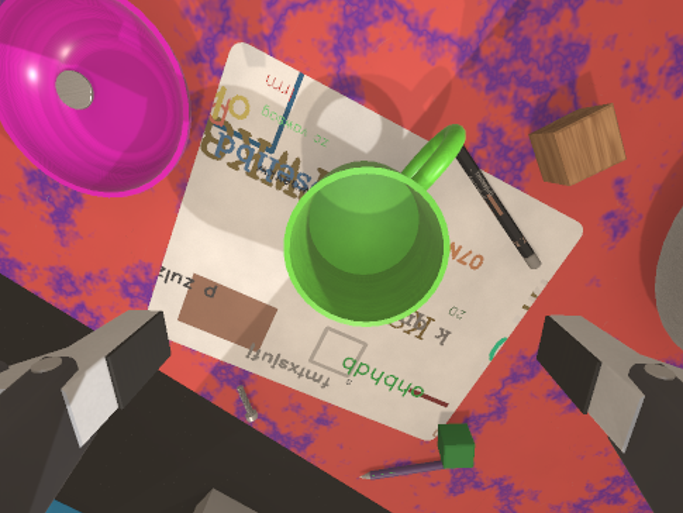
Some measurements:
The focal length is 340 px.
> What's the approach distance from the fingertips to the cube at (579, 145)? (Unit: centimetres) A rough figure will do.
12 cm
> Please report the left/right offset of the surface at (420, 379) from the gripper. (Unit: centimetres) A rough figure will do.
5 cm right
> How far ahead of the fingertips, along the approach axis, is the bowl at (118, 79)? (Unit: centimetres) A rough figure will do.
15 cm
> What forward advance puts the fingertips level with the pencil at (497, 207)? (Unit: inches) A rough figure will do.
6 in
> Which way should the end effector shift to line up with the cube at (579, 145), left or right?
Right
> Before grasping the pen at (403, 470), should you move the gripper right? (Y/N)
Y
